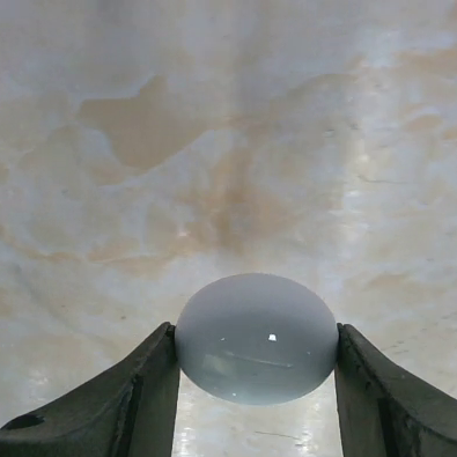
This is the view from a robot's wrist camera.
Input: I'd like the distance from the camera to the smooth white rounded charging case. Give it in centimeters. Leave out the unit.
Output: 12.5
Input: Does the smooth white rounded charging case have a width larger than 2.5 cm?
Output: Yes
